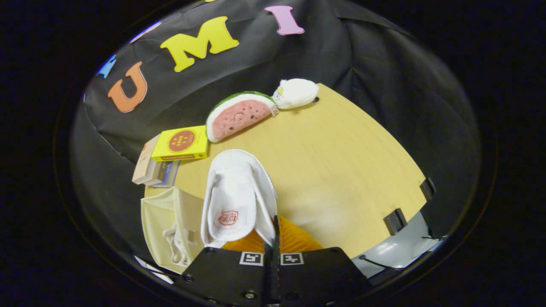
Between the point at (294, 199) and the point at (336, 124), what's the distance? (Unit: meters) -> 0.340
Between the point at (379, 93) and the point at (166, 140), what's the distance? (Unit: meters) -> 1.225
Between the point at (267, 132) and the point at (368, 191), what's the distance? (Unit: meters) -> 0.409
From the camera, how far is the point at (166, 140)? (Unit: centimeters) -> 45.4
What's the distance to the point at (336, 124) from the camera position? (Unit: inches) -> 18.2
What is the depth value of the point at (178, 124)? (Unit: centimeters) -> 64.1
